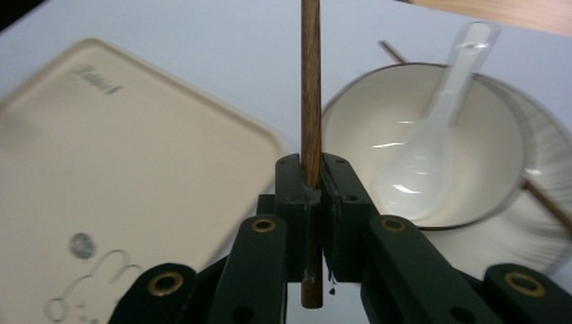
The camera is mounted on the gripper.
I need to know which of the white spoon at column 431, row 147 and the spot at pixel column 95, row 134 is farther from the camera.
the spot at pixel column 95, row 134
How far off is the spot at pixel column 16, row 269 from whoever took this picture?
around 268 millimetres
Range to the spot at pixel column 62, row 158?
around 327 millimetres
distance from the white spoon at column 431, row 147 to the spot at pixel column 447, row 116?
around 22 millimetres
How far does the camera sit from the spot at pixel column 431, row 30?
around 310 millimetres
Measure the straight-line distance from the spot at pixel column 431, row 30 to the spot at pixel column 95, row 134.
around 389 millimetres
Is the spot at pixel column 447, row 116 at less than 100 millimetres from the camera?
no
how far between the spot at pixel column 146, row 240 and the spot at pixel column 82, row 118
around 198 millimetres
